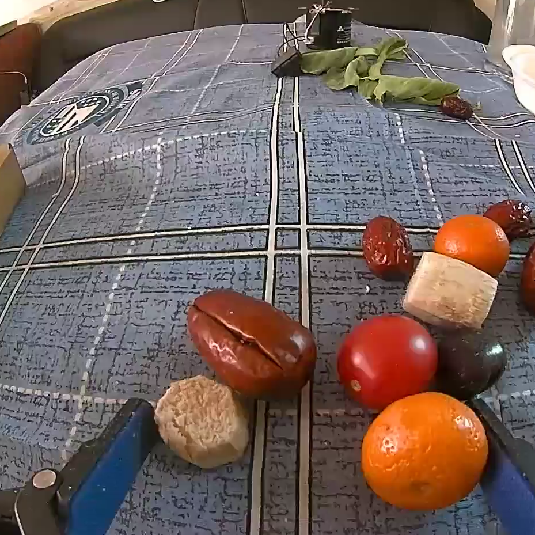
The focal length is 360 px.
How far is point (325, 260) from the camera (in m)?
0.15
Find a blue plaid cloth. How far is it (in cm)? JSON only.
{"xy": [193, 209], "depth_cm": 17.5}
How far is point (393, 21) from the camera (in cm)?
90.6
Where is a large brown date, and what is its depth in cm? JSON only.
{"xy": [251, 341], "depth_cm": 10.1}
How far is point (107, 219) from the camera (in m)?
0.17
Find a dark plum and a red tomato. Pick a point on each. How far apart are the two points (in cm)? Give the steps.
Dark plum: at (473, 363), depth: about 10.6 cm
Red tomato: at (386, 359), depth: about 9.9 cm
Gap in the image plane: about 3.2 cm
Depth gap = 10.6 - 9.9 = 0.7 cm
Straight-line distance = sqrt(gap in the image plane^2 + depth gap^2) = sqrt(3.2^2 + 0.7^2) = 3.3 cm
